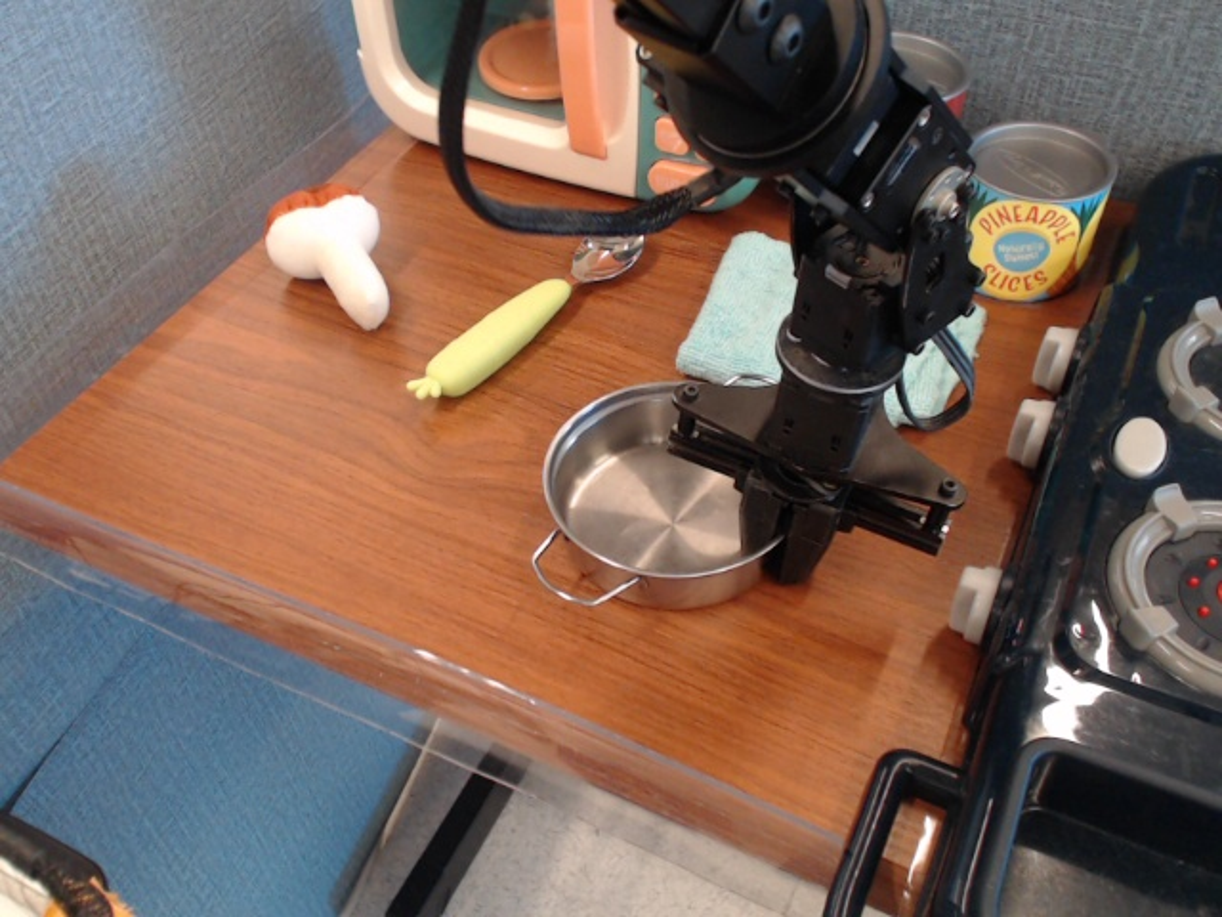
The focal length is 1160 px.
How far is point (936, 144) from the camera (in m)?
0.283
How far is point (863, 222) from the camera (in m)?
0.283
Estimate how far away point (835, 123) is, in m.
0.237
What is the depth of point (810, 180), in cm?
26.9
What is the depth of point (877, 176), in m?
0.278
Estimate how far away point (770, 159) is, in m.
0.244
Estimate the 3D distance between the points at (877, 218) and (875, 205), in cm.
0.5
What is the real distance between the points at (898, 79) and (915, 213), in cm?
3.9
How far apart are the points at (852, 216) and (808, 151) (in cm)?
4.1
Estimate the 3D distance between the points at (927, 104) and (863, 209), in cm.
2.7
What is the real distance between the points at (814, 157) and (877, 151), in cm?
4.4
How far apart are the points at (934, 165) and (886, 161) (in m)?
0.018
